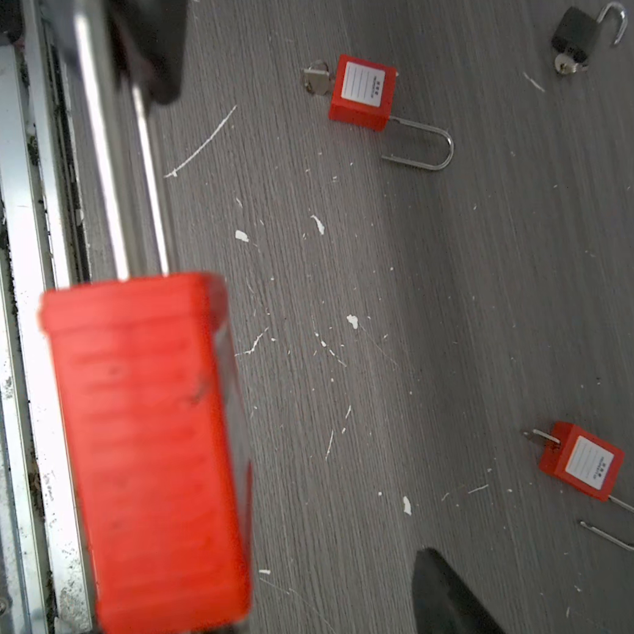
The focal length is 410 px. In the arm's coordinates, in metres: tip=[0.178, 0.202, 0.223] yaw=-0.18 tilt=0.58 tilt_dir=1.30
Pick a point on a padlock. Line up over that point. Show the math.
Padlock: at (578, 31)
Spot straight below the gripper: (280, 439)
Offset right in the picture: about 0.243 m
Offset up in the picture: about 0.303 m
Picture right, in the arm's axes = (cos(yaw), sin(yaw)) = (cos(-0.18), sin(-0.18)) = (0.984, -0.179)
Picture up, in the arm's axes = (-sin(yaw), cos(yaw)) = (0.179, 0.984)
Move = offset right * picture right + offset up * picture up = 0.243 * (0.984, -0.179) + 0.303 * (0.179, 0.984) = (0.293, 0.255) m
New position = tip + move = (0.178, 0.202) + (0.293, 0.255) = (0.471, 0.457) m
Length of the move = sqrt(0.293^2 + 0.255^2) = 0.388 m
Already lined up (within 0.02 m)? 0.388 >= 0.02, so no
